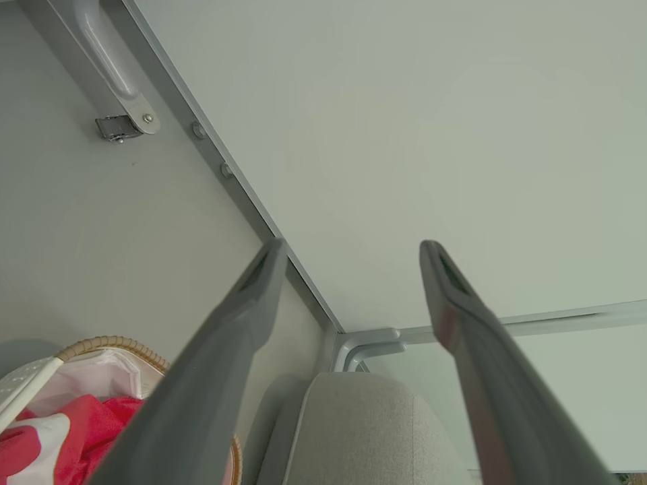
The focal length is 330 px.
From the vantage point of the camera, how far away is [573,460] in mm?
48

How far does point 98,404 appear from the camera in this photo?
35.4cm

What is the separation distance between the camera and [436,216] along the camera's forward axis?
2.100 feet

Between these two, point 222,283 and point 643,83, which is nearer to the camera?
point 643,83

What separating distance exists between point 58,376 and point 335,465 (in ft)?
1.391

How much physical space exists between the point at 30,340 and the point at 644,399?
1.384 m

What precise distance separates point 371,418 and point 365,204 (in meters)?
0.396

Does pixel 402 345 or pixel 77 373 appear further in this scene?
pixel 402 345

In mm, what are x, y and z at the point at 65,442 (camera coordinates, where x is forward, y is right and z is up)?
(281, -217, -169)

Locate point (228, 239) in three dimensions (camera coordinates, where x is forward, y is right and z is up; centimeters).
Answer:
(71.9, -20.2, 0.7)

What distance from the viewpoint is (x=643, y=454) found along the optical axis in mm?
1036

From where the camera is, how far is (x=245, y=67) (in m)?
0.536

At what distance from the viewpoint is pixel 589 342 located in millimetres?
766

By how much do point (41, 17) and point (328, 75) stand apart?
0.422 meters

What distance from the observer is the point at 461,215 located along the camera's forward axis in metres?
0.625

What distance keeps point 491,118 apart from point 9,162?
66.7 centimetres

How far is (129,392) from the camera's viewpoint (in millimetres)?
385

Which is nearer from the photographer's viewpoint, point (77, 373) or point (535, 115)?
point (77, 373)

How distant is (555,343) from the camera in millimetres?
798

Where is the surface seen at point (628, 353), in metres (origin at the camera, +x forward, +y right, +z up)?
(0.757, 0.763, -0.280)

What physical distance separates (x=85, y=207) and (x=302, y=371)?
617mm

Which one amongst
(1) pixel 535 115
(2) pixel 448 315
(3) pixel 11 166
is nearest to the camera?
(2) pixel 448 315

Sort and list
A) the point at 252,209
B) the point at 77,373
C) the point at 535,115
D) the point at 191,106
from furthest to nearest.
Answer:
the point at 252,209 > the point at 191,106 > the point at 535,115 > the point at 77,373
